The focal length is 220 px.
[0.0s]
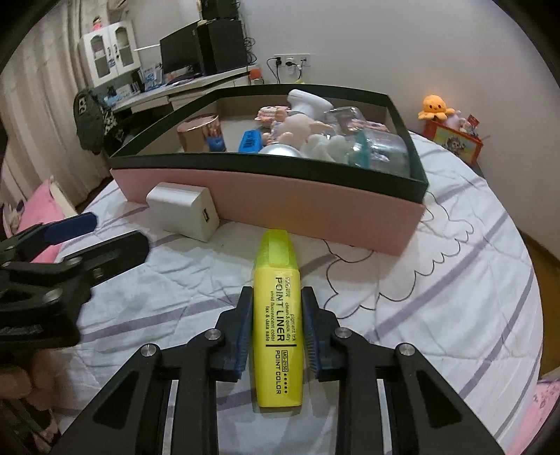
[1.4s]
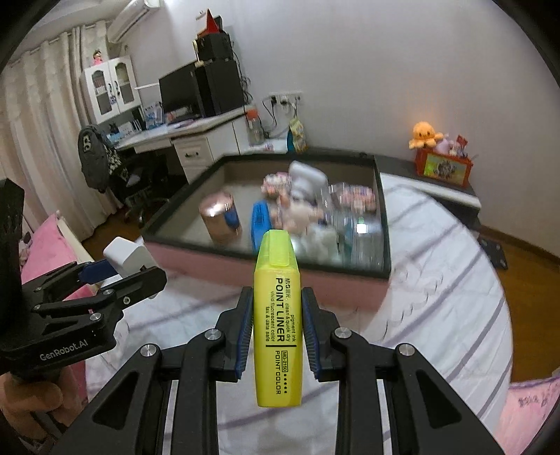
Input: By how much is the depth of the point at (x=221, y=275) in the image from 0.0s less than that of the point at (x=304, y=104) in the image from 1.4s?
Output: 103.6 centimeters
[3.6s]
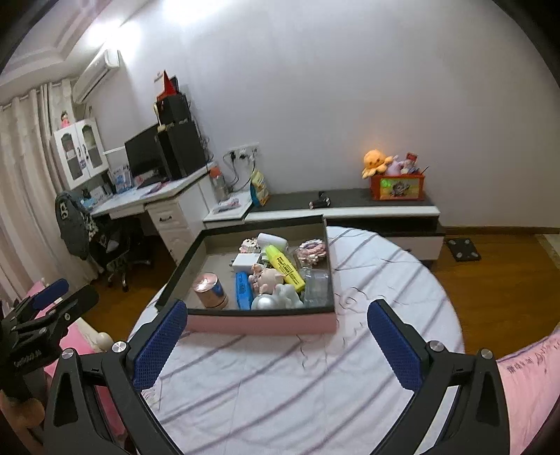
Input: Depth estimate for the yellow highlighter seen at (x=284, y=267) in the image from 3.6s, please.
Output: 34.0 centimeters
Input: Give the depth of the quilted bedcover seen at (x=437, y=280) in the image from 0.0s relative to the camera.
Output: 11.2 centimeters
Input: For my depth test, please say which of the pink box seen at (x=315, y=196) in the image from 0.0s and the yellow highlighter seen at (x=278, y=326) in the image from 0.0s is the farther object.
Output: The pink box
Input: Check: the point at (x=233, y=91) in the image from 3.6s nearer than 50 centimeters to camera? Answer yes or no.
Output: No
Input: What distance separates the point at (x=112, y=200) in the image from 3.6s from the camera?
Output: 162.6 centimeters
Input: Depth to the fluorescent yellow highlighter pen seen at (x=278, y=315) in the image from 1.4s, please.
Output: 10.0 centimeters
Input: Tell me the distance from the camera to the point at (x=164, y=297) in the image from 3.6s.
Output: 32.4 centimeters
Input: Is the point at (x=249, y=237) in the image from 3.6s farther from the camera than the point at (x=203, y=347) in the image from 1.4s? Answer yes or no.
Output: Yes
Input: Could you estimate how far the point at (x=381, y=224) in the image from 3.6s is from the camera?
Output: 109.0 centimeters
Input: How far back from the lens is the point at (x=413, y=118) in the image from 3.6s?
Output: 98.5 centimeters
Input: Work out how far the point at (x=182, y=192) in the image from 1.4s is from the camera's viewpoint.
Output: 29.9 centimeters
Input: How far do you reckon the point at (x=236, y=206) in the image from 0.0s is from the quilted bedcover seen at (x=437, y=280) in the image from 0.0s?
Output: 14.8 centimeters
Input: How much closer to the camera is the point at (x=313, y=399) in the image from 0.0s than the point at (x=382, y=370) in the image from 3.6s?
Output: 11.8 centimeters
